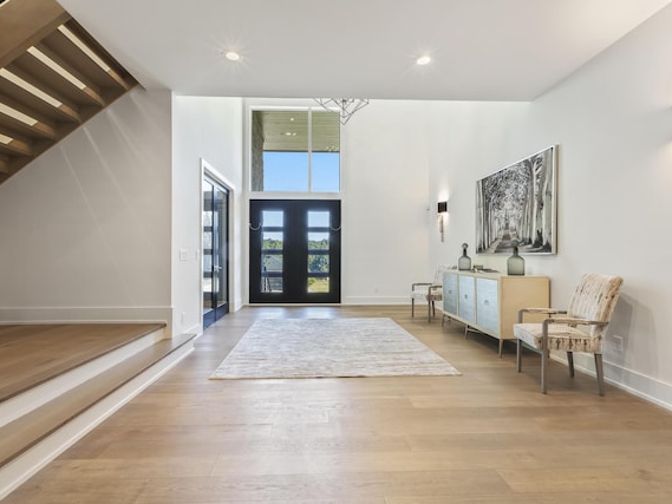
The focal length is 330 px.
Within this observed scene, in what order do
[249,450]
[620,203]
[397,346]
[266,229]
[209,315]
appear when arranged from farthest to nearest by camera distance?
[266,229] → [209,315] → [397,346] → [620,203] → [249,450]

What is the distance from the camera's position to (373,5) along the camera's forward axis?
239cm

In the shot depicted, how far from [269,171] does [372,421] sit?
20.5 feet

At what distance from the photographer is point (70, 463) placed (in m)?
1.74

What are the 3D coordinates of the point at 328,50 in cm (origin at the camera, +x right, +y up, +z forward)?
(-6, 176, 291)

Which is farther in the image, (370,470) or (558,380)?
(558,380)

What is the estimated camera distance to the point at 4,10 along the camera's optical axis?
246 cm

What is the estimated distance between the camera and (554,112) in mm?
3584

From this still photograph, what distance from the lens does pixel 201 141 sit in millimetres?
4627

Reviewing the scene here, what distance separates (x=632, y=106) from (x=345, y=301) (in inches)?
222

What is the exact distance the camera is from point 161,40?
2751mm

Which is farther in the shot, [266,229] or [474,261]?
[266,229]

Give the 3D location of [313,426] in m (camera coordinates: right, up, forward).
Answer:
(-0.15, -1.13, 2.15)

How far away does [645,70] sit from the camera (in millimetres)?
2622

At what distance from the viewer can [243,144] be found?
734 cm

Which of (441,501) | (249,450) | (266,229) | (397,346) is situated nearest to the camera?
(441,501)

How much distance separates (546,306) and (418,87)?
2.72m

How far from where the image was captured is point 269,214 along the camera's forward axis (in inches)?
292

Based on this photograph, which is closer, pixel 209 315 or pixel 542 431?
pixel 542 431

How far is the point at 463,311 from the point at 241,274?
15.0ft

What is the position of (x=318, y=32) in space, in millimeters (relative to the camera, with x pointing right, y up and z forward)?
(-143, 1753, 2671)

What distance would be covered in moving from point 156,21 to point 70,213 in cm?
229

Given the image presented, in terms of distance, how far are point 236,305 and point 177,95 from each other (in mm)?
4090
